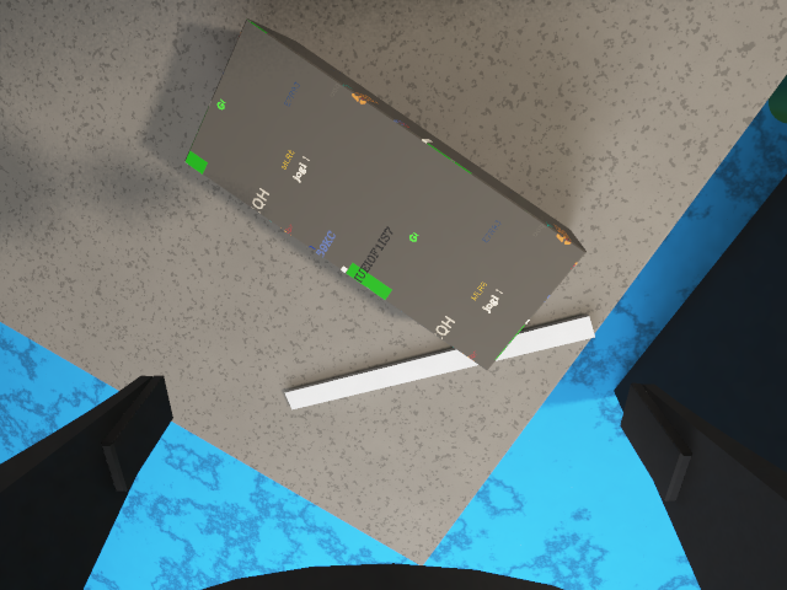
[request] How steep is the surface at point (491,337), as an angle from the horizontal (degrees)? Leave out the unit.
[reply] 0
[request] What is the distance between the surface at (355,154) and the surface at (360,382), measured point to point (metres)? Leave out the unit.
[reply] 0.178
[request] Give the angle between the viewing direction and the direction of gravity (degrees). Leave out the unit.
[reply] 21
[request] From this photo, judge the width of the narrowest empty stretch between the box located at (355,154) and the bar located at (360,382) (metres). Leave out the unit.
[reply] 0.007
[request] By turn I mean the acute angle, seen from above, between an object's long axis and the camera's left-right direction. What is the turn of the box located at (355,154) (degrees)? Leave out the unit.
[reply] 33
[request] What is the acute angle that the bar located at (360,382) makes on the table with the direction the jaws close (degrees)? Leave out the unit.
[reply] 21
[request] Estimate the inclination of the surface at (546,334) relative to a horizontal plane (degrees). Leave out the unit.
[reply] 1
